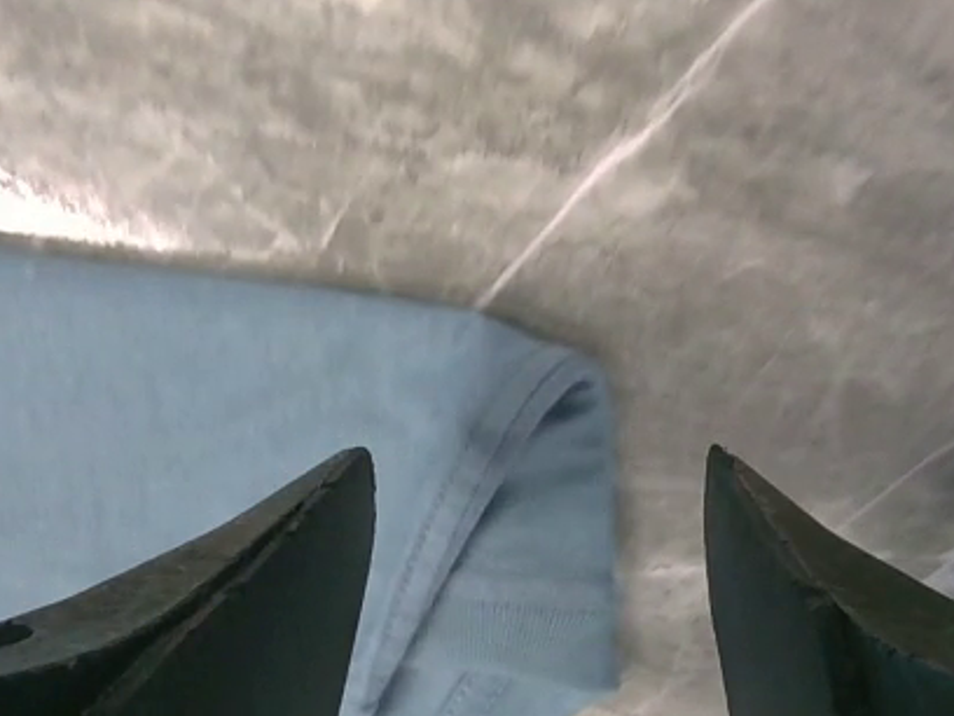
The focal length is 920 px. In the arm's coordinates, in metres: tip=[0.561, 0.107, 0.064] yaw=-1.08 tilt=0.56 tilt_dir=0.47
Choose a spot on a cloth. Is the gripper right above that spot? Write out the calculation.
Cloth: pixel (26, 422)
Where the gripper would land: (540, 390)
Gap right in the picture ≈ -0.108 m
Gap up in the picture ≈ -0.008 m
Picture right, in the arm's axes = (cos(yaw), sin(yaw)) = (cos(-1.08), sin(-1.08)) = (0.471, -0.882)
Picture up, in the arm's axes = (-sin(yaw), cos(yaw)) = (0.882, 0.471)
Move = gap right * picture right + gap up * picture up = -0.108 * (0.471, -0.882) + (-0.008) * (0.882, 0.471) = (-0.058, 0.091) m
Goal = tip + move = (0.561, 0.107) + (-0.058, 0.091) = (0.503, 0.198) m
Length of the move = sqrt((-0.058)^2 + 0.091^2) = 0.108 m
Lined up (within 0.02 m)? 0.108 >= 0.02, so no
